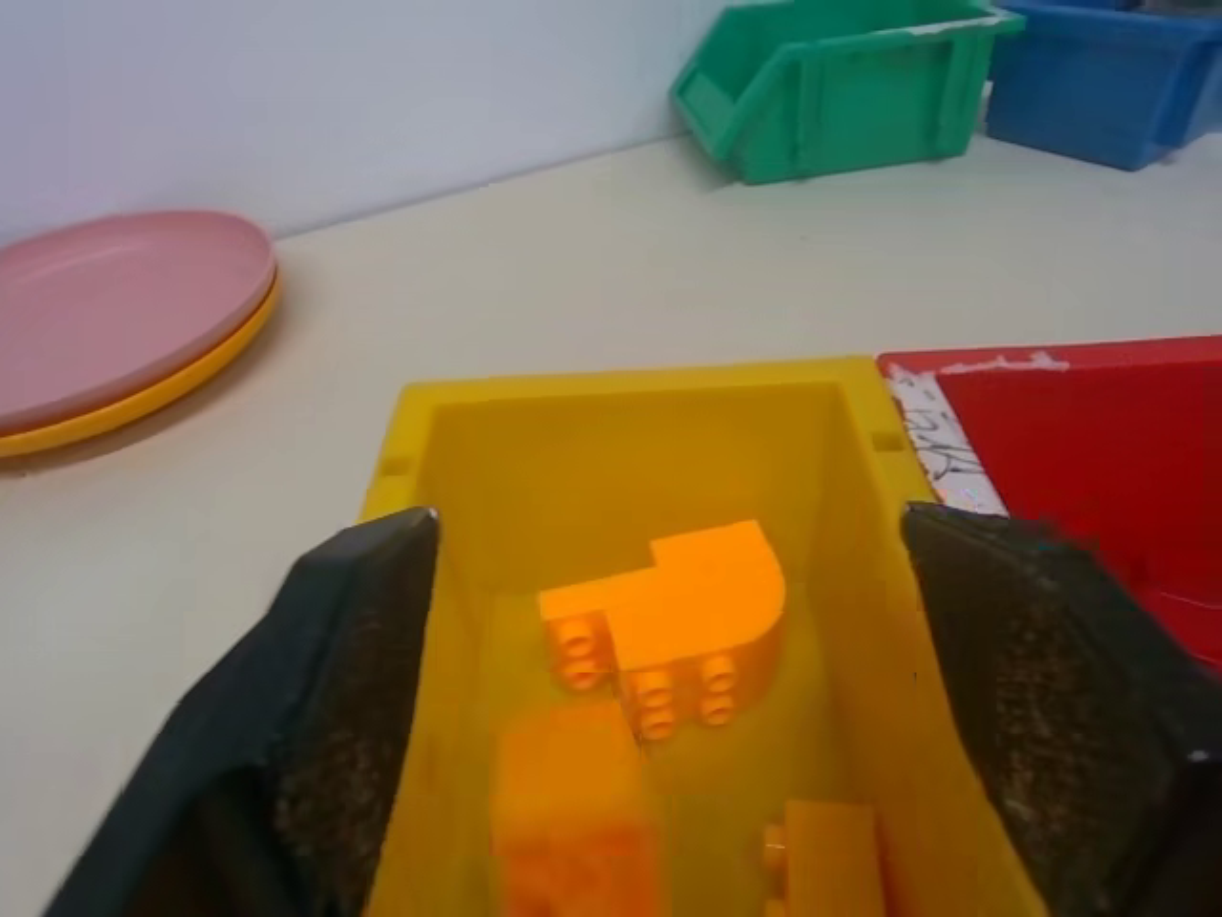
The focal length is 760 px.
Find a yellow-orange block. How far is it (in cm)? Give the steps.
Pixel: (825, 845)
Endpoints: (766, 858), (877, 858)
Apparent span = 877 − 766 = 111 px
Physical span ≈ 2.4 cm
Depth = focal length × physical span / apparent span = 760 × 2.4 / 111 = 16.4 cm
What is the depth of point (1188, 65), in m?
0.449
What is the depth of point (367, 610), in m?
0.073
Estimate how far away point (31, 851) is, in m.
0.200
